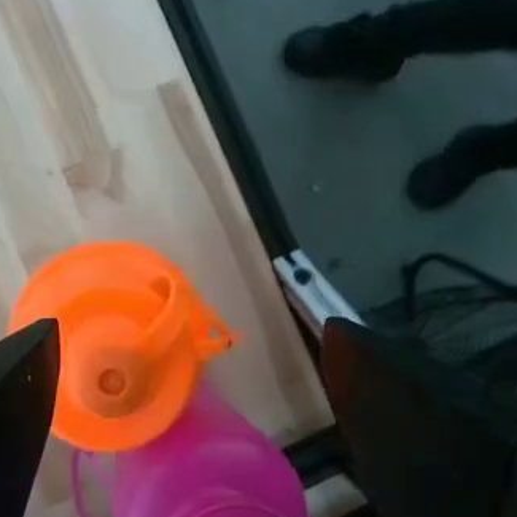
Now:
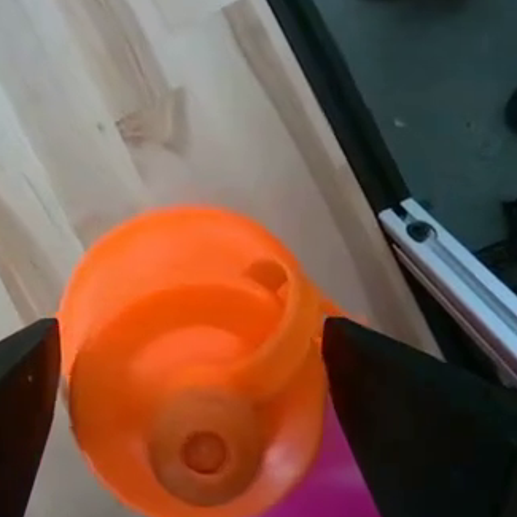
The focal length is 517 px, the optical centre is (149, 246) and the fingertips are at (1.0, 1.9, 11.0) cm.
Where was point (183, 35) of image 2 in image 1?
[124, 104]
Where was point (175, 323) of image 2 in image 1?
[102, 313]
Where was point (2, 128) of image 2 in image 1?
out of view
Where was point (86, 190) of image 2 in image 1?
[34, 224]
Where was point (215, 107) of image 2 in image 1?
[147, 164]
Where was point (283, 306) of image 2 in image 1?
[166, 302]
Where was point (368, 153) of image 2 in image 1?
[267, 212]
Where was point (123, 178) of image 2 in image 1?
[66, 217]
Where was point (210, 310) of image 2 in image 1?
[126, 306]
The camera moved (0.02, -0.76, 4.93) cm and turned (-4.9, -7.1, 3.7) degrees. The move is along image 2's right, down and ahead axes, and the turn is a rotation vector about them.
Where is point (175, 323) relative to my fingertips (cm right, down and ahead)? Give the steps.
Match in image 1: (102, 313)
Lens distortion: small
With the camera's turn undone = (102, 313) rotated by (4.9, 7.1, -3.7) degrees = (169, 269)
Parallax in y = 269 − 323 = -54 px
Pixels from centre = 269 − 246 = 23 px
Depth = (focal length × move down − pixels from centre × move ahead) / parallax = (517 × (-0.76) − 23 × 4.93) / (-54) = (-392.92 − 113.39) / (-54) = -506.31 / (-54) = 9.4 cm
Right of the camera = (x − centre x) × depth / focal length = (175 − 149) × 9.4 / 517 = 0.5 cm
Down from the camera = (y − centre y) × depth / focal length = (323 − 246) × 9.4 / 517 = 1.4 cm
From the fingertips = (right, down, depth) − fingertips = (0.5, 1.4, 9.4) − (1.0, 1.9, 11.0) = (-0.5, -0.5, -1.6) cm
Would closing now pinch that exact spot? maybe
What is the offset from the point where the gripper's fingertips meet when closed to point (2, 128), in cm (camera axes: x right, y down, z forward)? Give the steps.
Match in image 1: out of view, so can't triangulate
Estimated depth ≈ 26.8 cm
Right of the camera = (x − centre x) × depth / focal length = (2 − 149) × 26.8 / 517 = -7.6 cm
Down from the camera = (y − centre y) × depth / focal length = (128 − 246) × 26.8 / 517 = -6.1 cm
From the fingertips = (right, down, depth) − fingertips = (-7.6, -6.1, 26.8) − (1.0, 1.9, 11.0) = (-8.6, -8.0, 15.8) cm
Would closing now pinch that exact spot? no
